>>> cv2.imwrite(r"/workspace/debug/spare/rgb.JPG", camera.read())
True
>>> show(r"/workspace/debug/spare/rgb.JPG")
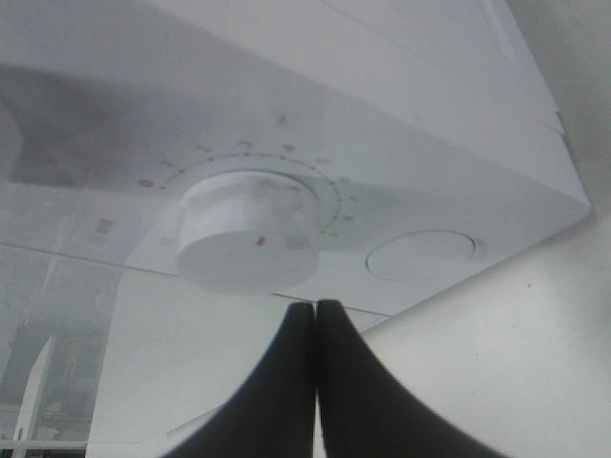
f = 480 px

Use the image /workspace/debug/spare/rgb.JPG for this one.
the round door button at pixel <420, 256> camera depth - 15.7 centimeters
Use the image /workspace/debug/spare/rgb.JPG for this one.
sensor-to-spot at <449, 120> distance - 12.2 centimeters
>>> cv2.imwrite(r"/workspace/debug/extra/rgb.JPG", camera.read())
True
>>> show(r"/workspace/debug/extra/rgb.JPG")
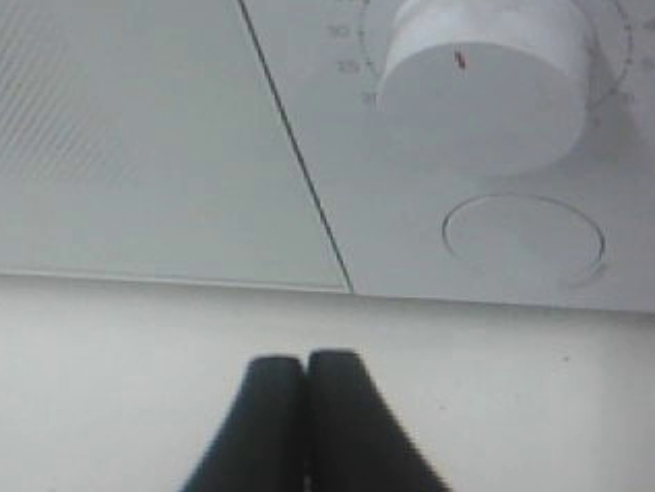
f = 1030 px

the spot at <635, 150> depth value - 20.4 centimeters
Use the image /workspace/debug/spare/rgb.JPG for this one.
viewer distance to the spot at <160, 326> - 19.0 centimeters
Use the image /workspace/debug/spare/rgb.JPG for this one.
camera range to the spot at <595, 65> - 18.3 centimeters
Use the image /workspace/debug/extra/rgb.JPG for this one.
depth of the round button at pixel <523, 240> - 23.7 centimeters
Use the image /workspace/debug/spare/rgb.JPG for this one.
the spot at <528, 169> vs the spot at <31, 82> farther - the spot at <528, 169>
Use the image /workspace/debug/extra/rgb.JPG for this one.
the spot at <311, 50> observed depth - 19.9 centimeters
